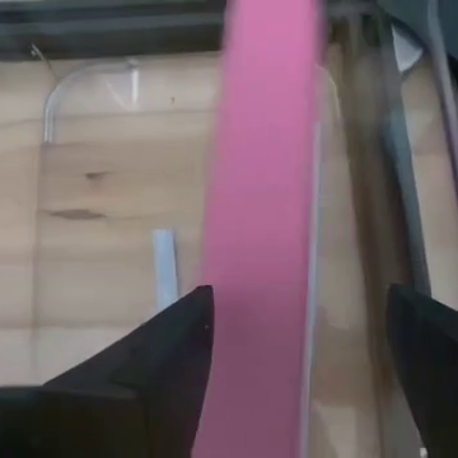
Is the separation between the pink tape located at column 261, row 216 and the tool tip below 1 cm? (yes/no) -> no
